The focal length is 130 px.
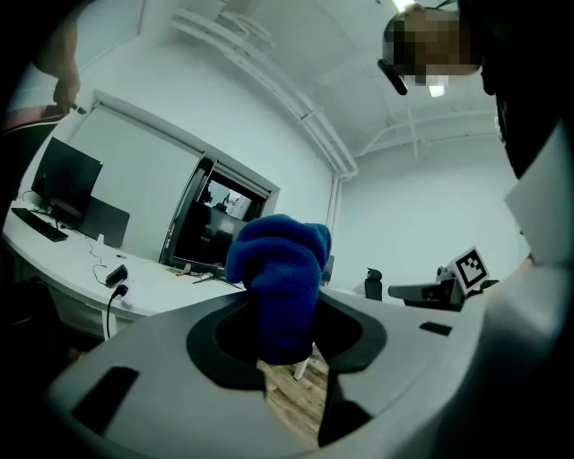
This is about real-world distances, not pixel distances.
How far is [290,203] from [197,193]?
987mm

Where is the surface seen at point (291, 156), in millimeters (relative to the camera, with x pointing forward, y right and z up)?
(1637, 86, 899)

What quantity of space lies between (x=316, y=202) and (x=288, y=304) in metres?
1.97

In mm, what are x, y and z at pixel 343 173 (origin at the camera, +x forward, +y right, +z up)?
(2246, 1041, 947)

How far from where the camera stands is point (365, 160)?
2.29 m

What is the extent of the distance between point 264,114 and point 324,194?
1440 millimetres

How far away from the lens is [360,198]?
7.130 ft

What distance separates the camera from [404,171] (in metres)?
1.76

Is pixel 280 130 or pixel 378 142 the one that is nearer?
pixel 280 130

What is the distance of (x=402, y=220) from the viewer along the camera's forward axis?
5.405ft

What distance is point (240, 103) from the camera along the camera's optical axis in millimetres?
1131

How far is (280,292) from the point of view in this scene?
3.37 inches

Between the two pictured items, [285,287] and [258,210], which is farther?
[258,210]

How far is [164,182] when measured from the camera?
84.4cm

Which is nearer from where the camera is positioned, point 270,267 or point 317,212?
point 270,267

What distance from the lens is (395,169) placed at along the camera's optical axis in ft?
6.09

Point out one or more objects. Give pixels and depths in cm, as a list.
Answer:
- bunched blue cloth [277,269]: 9.1 cm

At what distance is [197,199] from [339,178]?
231.6 cm
